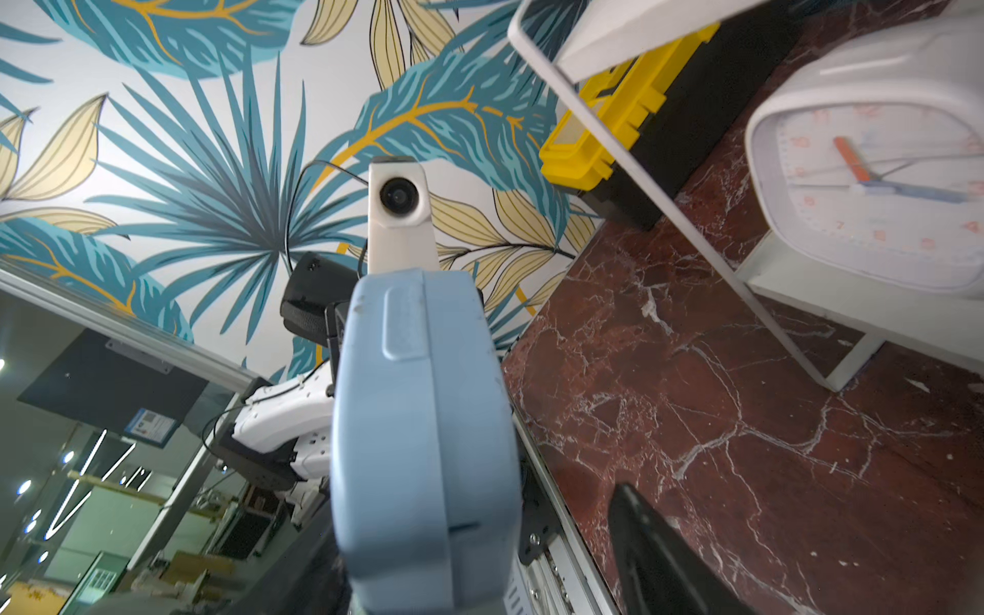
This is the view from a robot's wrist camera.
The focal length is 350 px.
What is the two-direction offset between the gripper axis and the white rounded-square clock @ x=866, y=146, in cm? right by 15.2 cm; up by 7.8 cm
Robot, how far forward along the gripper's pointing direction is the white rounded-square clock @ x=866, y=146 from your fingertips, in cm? about 8.9 cm
